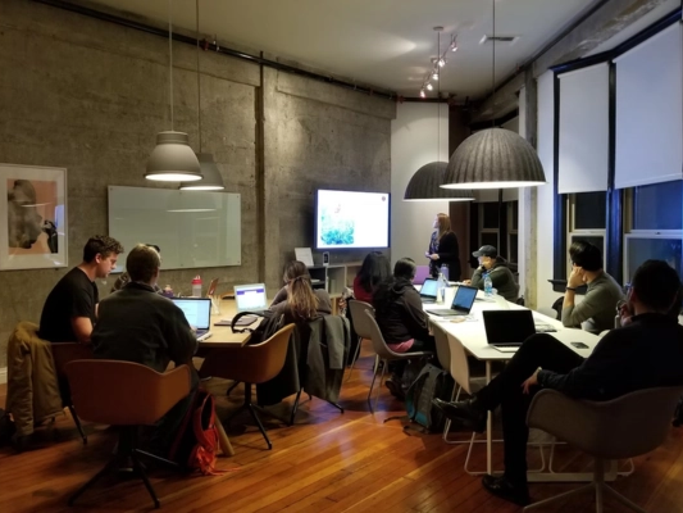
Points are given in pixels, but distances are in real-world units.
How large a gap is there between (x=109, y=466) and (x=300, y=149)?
547 cm

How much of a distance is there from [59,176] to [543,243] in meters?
5.70

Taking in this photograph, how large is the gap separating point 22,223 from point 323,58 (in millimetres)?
4266

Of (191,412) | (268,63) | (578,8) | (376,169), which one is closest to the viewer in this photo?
(191,412)

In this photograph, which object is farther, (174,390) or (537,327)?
(537,327)

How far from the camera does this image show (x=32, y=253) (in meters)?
5.30

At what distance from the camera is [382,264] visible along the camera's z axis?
5.76 meters

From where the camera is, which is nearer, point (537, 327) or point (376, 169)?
point (537, 327)

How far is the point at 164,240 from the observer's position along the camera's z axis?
6.39m

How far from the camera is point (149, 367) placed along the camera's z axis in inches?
116

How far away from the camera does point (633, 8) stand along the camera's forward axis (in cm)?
505

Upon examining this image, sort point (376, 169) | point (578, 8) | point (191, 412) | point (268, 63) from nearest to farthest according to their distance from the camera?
point (191, 412)
point (578, 8)
point (268, 63)
point (376, 169)

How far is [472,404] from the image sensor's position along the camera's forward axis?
3.16 metres

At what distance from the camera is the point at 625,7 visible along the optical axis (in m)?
5.06

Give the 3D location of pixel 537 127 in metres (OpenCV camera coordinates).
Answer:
(2.56, -1.68, 7.41)

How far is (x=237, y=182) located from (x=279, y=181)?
2.21ft

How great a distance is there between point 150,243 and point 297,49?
3054 mm

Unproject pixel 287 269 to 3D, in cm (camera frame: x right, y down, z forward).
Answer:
(-43, 11, 449)

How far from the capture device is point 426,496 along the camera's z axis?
312 cm

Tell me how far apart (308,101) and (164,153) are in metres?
4.15

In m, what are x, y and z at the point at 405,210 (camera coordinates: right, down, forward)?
(1.06, -0.75, 9.34)

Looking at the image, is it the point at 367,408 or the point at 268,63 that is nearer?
the point at 367,408

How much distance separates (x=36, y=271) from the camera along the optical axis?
5358 mm
